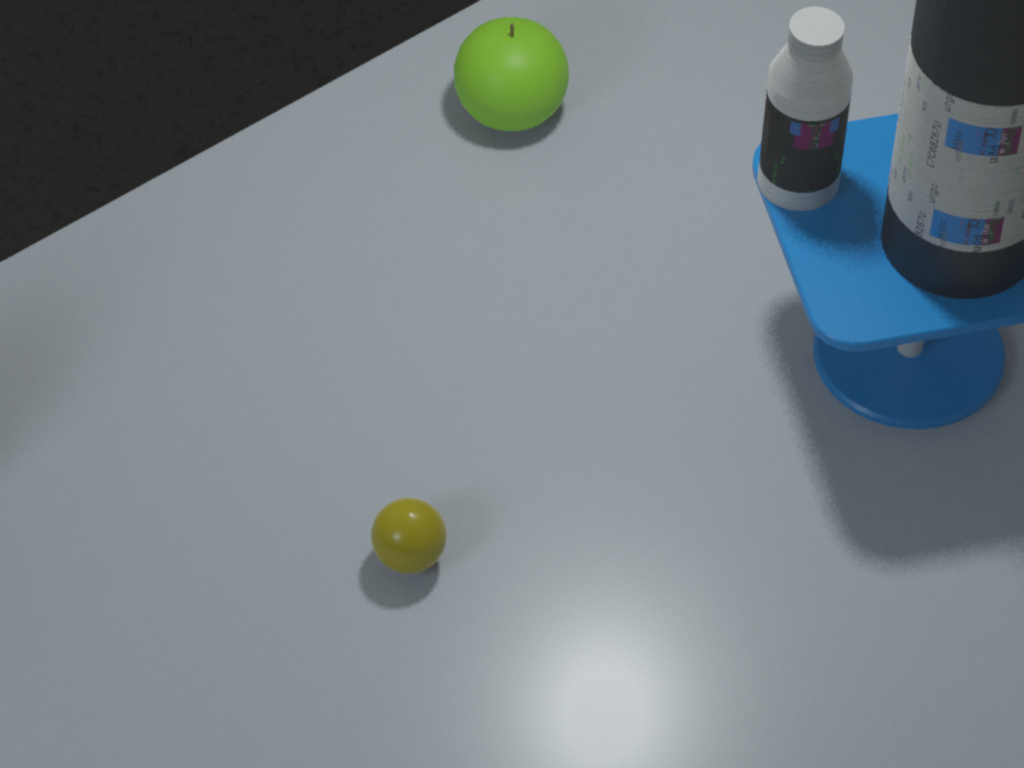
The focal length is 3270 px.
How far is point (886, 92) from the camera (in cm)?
209.8
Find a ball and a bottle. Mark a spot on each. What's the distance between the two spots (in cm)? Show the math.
Ball: at (408, 535), depth ≈ 182.4 cm
Bottle: at (806, 113), depth ≈ 180.1 cm
Offset across the image ≈ 32.1 cm
Depth offset = 182.4 - 180.1 = 2.3 cm
Straight-line distance = √(offset across the image² + depth offset²) = √(32.1² + 2.3²) = 32.2 cm
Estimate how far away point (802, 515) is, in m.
1.885
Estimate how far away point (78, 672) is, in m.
1.810
